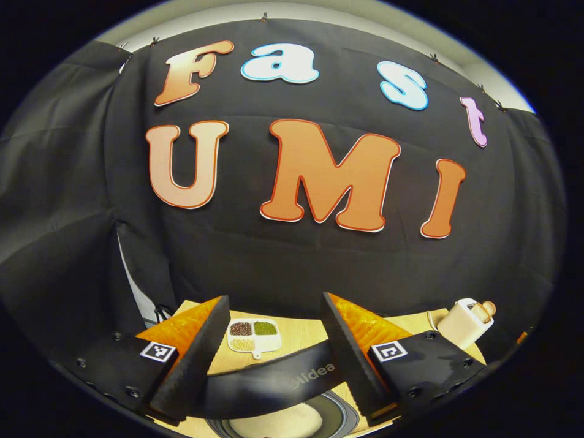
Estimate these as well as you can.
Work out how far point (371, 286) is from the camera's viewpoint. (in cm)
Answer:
63 cm
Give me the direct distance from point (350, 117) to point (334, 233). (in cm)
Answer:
39 cm
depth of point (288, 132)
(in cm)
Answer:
48 cm
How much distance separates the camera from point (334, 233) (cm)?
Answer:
57 cm
